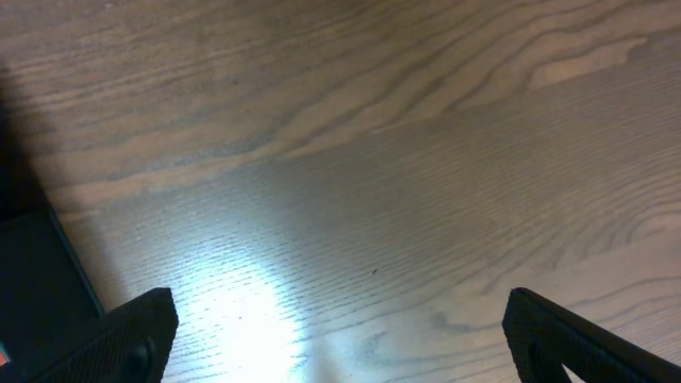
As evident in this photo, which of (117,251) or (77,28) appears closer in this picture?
(77,28)

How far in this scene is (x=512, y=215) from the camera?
32.2cm

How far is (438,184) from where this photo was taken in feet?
0.992

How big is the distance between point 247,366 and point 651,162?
1.421 ft

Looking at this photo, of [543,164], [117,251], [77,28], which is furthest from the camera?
[543,164]

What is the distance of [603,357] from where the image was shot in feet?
0.201

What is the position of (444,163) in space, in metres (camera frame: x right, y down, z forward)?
(0.093, -0.023, 0.299)

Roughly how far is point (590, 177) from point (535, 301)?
31.7cm

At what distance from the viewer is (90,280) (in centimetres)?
26.7

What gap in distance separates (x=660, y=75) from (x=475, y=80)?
0.621ft

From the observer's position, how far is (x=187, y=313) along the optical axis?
11.24 inches

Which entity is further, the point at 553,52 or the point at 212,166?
the point at 553,52

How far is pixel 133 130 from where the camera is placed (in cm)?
25.2

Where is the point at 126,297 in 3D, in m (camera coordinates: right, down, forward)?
(-0.169, 0.086, 0.274)

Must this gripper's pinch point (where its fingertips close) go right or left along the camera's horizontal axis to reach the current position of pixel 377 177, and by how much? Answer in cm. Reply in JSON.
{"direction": "right", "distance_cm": 3.4}

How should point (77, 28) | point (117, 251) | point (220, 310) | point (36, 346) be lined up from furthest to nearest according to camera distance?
point (220, 310)
point (117, 251)
point (77, 28)
point (36, 346)

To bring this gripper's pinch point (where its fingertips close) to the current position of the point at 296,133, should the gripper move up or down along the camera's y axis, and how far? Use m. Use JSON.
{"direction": "up", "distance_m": 0.079}

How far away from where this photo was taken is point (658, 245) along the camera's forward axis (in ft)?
1.182

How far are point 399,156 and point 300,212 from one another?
95mm

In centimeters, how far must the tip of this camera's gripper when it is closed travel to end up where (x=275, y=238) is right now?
19.8

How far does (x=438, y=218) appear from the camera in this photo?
309 mm

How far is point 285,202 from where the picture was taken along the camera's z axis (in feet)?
0.925

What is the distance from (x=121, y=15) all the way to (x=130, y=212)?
14.1 cm

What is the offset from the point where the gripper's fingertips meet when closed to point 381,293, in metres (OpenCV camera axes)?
(0.040, 0.059, 0.218)

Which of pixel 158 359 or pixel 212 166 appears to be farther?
pixel 212 166

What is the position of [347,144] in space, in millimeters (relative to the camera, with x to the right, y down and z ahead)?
(8, -37, 281)

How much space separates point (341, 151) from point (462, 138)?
107 millimetres
